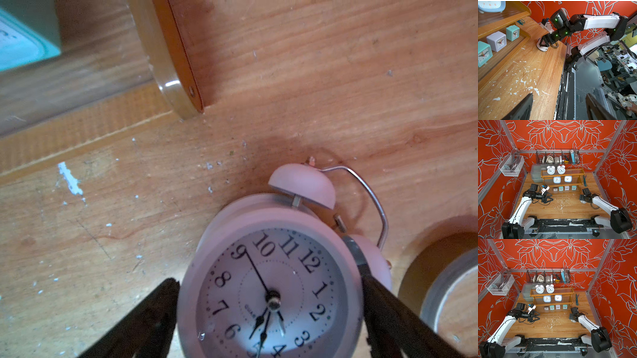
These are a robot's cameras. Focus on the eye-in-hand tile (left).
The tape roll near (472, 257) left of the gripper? No.
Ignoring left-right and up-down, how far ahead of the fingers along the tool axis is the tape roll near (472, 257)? 23 millimeters.
